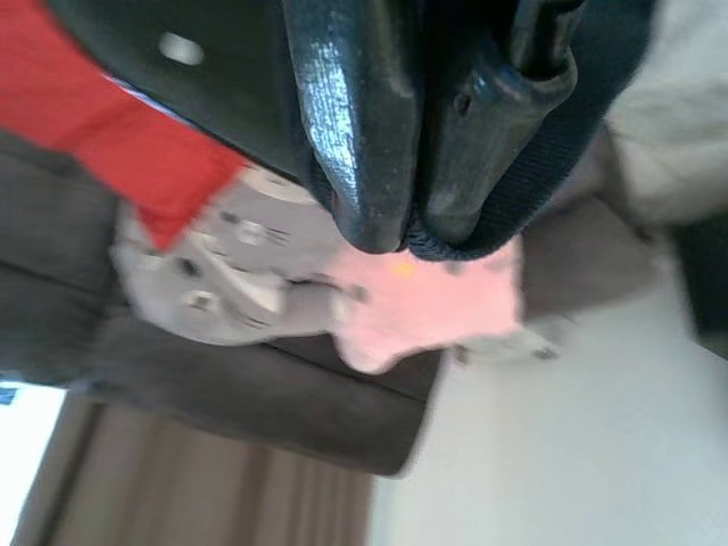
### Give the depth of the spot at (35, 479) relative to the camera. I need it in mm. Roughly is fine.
897 millimeters

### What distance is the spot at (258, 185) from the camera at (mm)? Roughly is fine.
730 millimeters

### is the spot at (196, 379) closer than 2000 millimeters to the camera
yes

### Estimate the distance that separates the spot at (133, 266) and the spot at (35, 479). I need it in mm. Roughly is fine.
501 millimeters

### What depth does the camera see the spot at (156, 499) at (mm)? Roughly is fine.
1017 millimeters

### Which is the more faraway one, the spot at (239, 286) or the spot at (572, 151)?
the spot at (239, 286)

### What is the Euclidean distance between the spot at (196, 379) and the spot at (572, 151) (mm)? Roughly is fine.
915 millimeters

